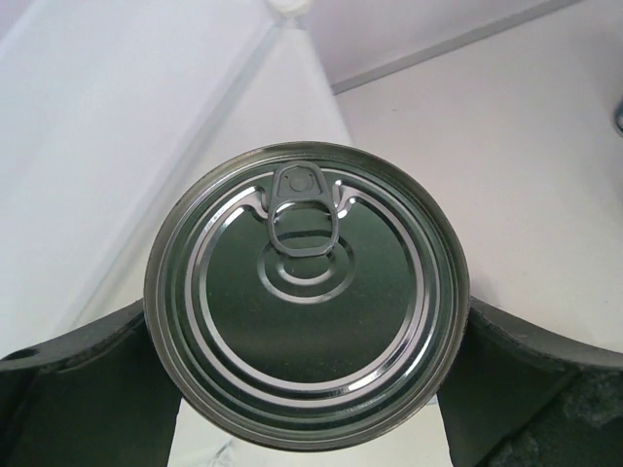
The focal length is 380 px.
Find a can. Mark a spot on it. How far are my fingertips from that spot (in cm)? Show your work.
Where the fingertips would meet: at (308, 281), depth ≈ 14.9 cm
Can: at (308, 279), depth ≈ 9.5 cm
Forward = object depth - fingertip depth = 9.5 - 14.9 = -5.4 cm
Right of the fingertips ≈ 0.1 cm
Down from the fingertips ≈ -0.7 cm
Straight-line distance = sqrt(forward^2 + right^2 + down^2) = sqrt((-5.4)^2 + 0.1^2 + (-0.7)^2) = 5.4 cm
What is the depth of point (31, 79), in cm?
33.6
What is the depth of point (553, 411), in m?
0.063
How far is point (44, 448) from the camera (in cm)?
6.4
